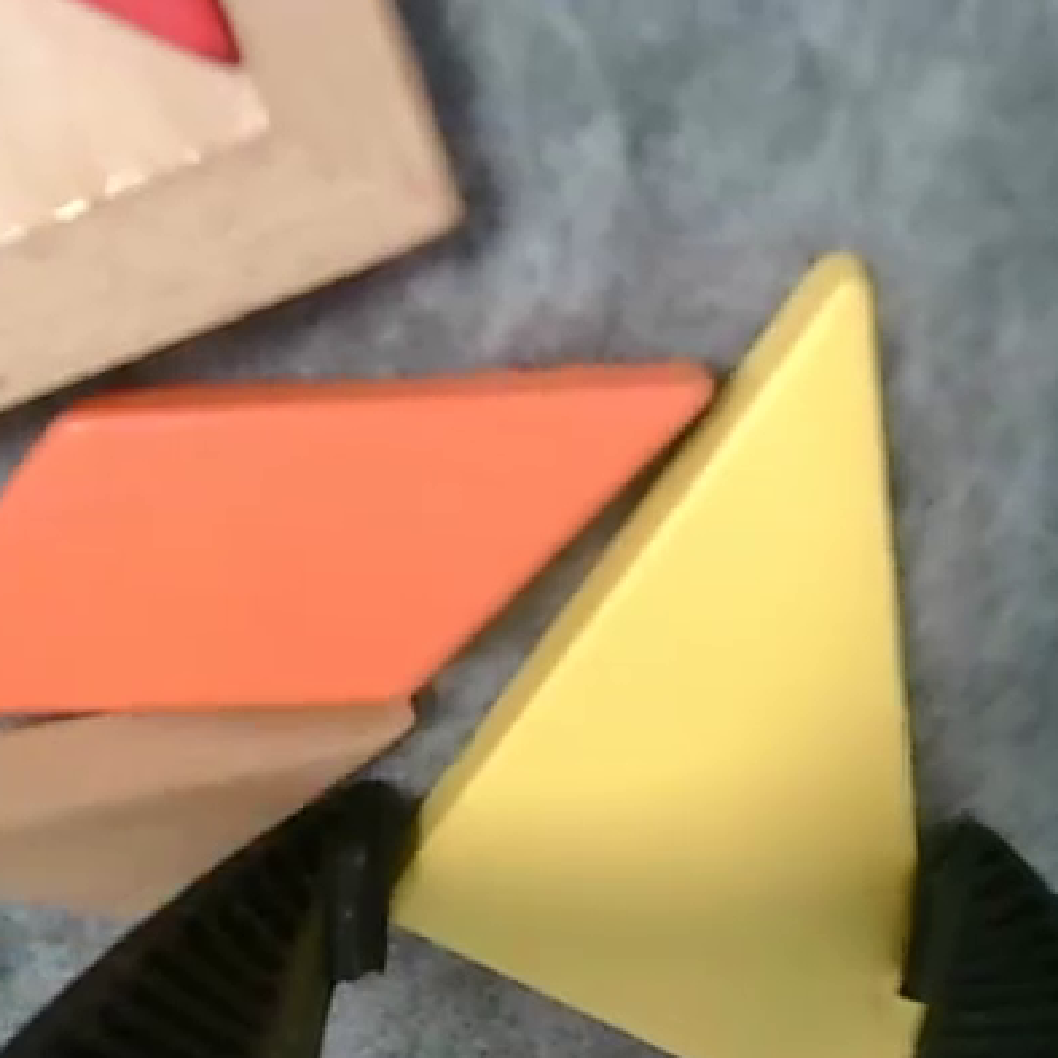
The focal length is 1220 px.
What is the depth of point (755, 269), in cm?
9.0
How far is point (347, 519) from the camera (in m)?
0.092
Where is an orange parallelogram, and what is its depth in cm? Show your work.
Position in the image: (264, 543)
Edge pixels: (270, 381), (287, 703)
Span in the image = sqrt((287 - 270)**2 + (703 - 381)**2) = 322 px
Real span ~ 2.6 cm
Depth = focal length * real span / span in the image = 1220 * 2.6 / 322 = 9.9 cm
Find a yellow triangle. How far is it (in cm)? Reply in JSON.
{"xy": [718, 720], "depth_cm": 10.2}
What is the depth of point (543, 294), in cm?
9.0
